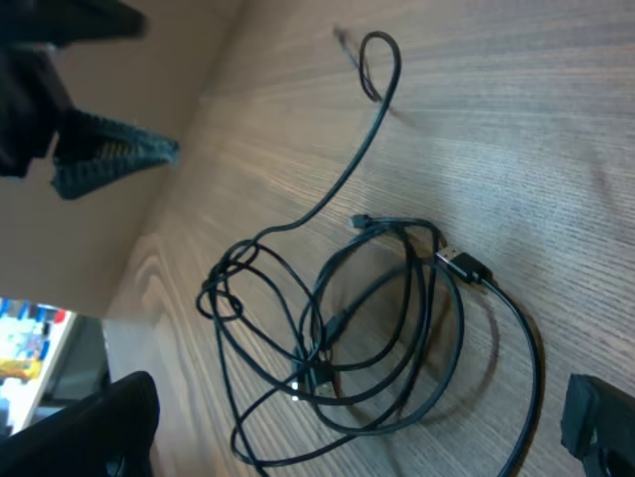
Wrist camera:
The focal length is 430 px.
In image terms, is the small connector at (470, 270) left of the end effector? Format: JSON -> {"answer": false}
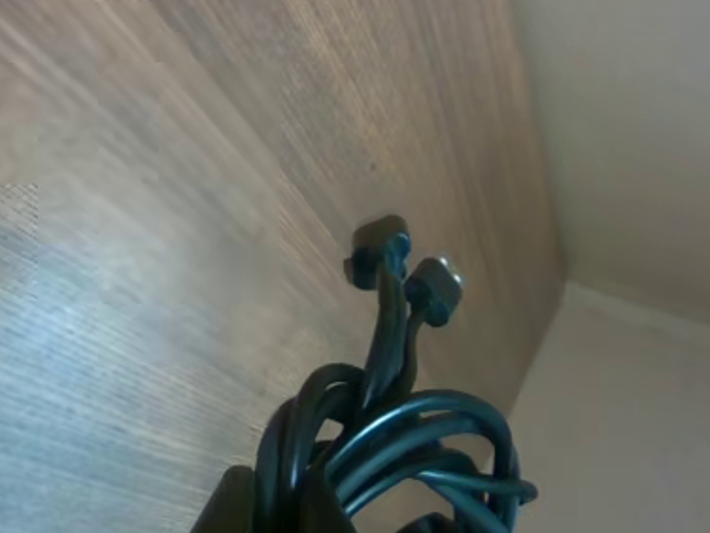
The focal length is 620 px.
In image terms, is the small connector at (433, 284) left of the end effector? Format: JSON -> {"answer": false}
